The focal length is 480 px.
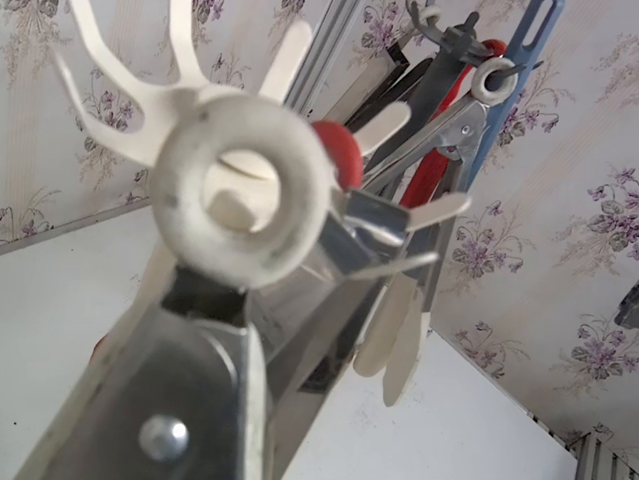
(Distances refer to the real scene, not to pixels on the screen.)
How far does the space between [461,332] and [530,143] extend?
0.327 m

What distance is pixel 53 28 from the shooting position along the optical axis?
1.507ft

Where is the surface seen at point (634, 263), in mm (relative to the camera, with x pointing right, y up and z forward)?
(448, -38, 812)

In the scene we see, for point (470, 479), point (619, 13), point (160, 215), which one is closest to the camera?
point (160, 215)

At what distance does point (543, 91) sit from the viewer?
0.809 metres

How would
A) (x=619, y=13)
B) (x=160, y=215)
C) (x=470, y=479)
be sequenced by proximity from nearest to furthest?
(x=160, y=215)
(x=470, y=479)
(x=619, y=13)

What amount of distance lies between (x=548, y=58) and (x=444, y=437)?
53.0cm

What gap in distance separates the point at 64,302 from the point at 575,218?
29.67 inches

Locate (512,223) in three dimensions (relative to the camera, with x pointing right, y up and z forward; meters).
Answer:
(0.302, 0.021, 0.871)

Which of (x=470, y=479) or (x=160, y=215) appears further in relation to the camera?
(x=470, y=479)

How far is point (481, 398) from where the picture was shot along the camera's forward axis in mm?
801

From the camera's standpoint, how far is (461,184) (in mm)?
332

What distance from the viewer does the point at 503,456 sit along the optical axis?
730mm

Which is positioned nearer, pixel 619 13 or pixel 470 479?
pixel 470 479

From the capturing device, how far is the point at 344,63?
0.925m

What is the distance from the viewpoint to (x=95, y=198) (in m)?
0.653

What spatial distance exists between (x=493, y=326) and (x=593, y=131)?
12.87 inches

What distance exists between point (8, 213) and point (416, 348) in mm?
487

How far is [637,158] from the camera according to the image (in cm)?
78.2

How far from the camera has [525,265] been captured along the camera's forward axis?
87.9 centimetres

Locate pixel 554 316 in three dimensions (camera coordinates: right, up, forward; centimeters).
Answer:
(37.4, -12.4, 87.9)

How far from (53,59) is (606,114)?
738 mm
